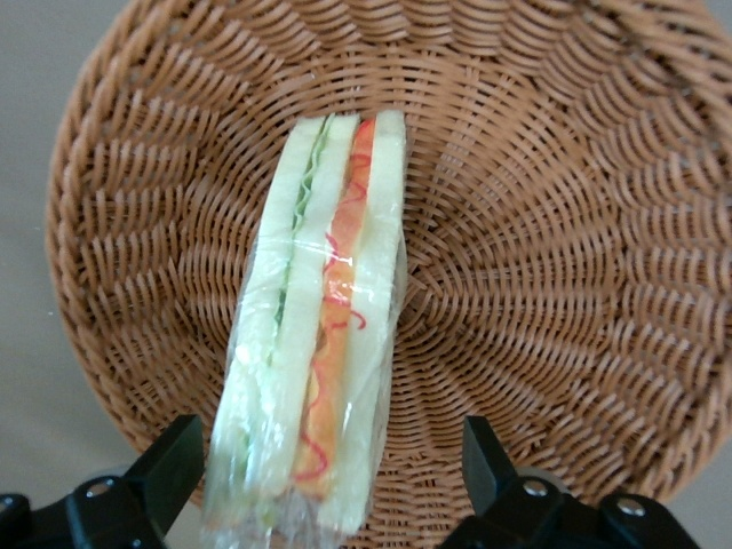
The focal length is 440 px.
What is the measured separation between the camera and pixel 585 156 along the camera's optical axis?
19.2 cm

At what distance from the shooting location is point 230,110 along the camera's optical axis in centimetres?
20.2

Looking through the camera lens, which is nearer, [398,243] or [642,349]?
[398,243]

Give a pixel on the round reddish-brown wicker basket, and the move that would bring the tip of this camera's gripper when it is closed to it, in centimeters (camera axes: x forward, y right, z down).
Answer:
(550, 230), offset (3.8, 9.5, -7.5)

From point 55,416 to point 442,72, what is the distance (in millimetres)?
317

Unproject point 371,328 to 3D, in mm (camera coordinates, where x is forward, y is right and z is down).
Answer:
(140, 1, 15)

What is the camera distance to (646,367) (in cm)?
20.0

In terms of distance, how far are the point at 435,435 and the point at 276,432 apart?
0.467 feet

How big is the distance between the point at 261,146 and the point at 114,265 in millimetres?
89

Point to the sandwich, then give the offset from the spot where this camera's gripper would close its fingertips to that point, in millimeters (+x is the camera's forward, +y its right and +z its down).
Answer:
(326, 343), offset (-27, -1, -33)

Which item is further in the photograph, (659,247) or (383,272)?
(659,247)

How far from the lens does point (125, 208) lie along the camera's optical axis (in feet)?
0.656

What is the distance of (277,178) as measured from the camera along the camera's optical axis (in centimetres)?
16.3

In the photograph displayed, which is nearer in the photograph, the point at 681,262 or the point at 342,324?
the point at 342,324

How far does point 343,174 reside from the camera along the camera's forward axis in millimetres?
157

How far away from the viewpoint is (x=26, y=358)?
0.279 m

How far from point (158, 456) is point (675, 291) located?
0.202 meters

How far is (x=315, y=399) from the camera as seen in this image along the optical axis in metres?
0.132

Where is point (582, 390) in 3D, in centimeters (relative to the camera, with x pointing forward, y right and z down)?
(22.5, 10.9, 5.6)
